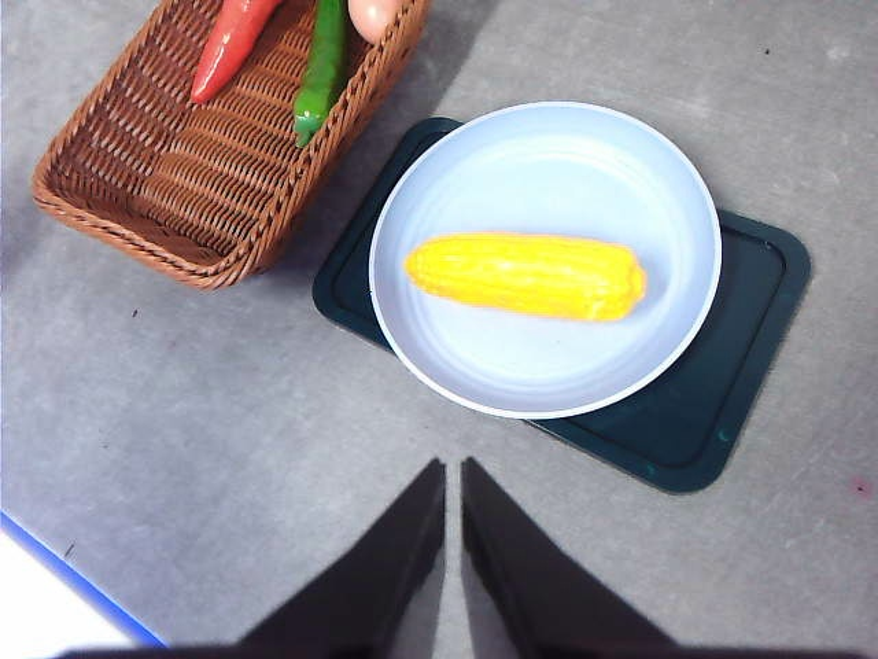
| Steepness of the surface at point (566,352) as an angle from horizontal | 2 deg |
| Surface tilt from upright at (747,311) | 88 deg |
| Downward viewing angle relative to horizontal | 66 deg |
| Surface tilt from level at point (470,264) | 18 deg |
